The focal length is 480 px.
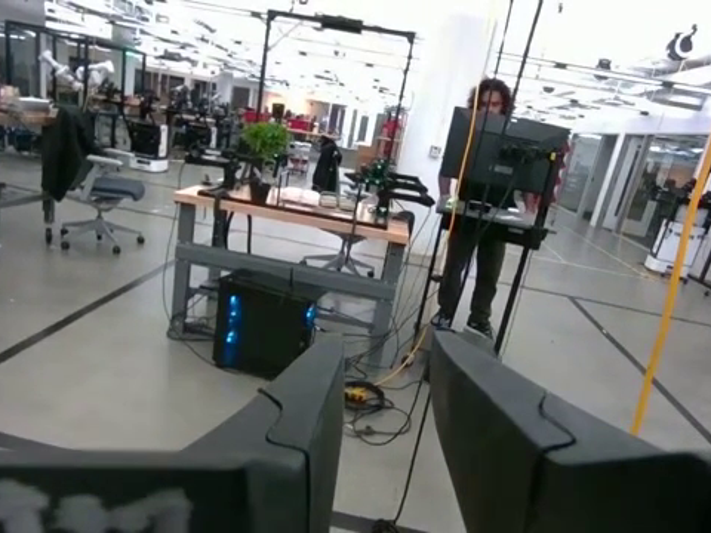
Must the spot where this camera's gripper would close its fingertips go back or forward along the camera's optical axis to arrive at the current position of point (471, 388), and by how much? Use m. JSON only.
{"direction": "back", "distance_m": 0.031}

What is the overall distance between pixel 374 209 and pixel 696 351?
3.028 meters

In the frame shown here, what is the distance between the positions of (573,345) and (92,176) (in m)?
3.761

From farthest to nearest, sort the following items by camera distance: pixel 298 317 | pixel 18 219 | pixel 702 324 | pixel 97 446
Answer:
pixel 702 324 → pixel 18 219 → pixel 298 317 → pixel 97 446

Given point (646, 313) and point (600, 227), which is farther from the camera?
point (600, 227)

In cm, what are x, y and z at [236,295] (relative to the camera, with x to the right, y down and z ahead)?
(-59.1, 14.3, 235.0)

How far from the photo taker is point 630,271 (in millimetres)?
5881

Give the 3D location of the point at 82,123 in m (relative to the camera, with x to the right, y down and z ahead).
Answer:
(-1.983, -1.036, 3.386)

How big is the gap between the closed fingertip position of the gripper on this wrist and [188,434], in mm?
2053

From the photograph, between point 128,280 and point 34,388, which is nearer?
point 34,388

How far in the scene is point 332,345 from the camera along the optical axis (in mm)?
101

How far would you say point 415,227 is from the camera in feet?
9.366

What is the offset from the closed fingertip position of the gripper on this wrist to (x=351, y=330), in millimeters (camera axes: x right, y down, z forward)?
(-30, 339, 2555)

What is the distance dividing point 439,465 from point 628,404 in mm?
1462

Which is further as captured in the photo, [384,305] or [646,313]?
[646,313]

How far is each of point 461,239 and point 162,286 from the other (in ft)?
6.586

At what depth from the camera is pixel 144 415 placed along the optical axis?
1.978 m

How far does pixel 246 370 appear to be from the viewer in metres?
2.440

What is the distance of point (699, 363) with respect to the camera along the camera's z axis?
3.641m

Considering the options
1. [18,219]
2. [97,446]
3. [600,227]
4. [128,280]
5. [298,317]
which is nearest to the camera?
[97,446]

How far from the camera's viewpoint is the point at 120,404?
2009 millimetres

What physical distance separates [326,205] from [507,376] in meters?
2.481

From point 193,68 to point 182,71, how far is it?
0.353 feet

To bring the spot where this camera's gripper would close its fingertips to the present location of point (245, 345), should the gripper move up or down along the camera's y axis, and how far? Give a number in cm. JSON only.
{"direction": "down", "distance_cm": 38.2}

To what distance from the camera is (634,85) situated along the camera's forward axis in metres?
5.206

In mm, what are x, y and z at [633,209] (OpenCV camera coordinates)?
(3303, -679, 5796)

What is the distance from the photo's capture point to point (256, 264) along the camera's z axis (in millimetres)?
2469
